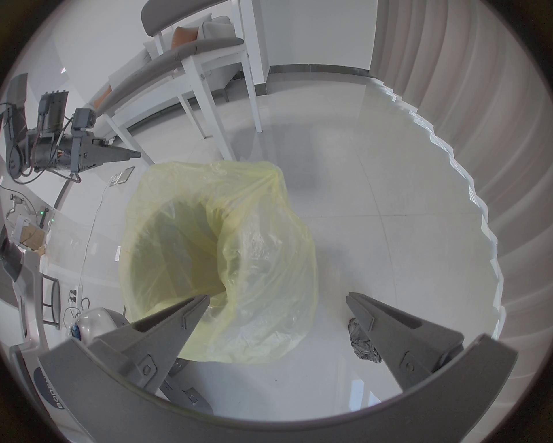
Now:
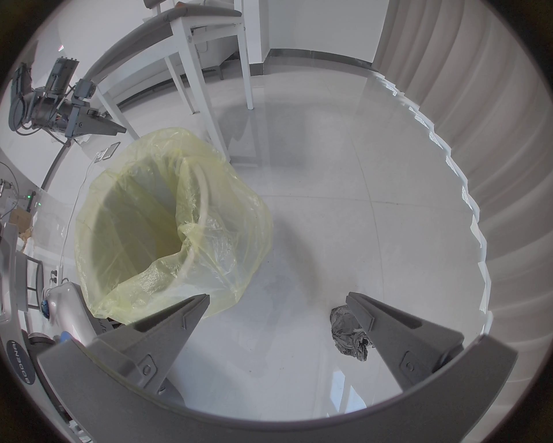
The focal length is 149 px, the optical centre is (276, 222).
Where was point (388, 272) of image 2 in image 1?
[400, 281]
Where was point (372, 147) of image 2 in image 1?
[378, 160]
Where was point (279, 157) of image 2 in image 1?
[291, 179]
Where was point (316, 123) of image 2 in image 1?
[322, 141]
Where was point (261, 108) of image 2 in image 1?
[268, 130]
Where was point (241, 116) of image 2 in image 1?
[251, 139]
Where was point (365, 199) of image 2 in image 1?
[375, 214]
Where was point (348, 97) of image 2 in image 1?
[350, 110]
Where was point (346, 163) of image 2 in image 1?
[354, 180]
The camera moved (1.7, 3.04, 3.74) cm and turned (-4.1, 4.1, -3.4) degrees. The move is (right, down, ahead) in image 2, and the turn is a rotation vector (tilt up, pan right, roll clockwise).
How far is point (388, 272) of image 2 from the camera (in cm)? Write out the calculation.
In image 1: (400, 281)
Lens distortion: too large to triangulate
Depth by eye ≈ 33.4 cm
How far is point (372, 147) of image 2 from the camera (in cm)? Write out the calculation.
In image 1: (378, 160)
Lens distortion: too large to triangulate
Depth by eye ≈ 50.4 cm
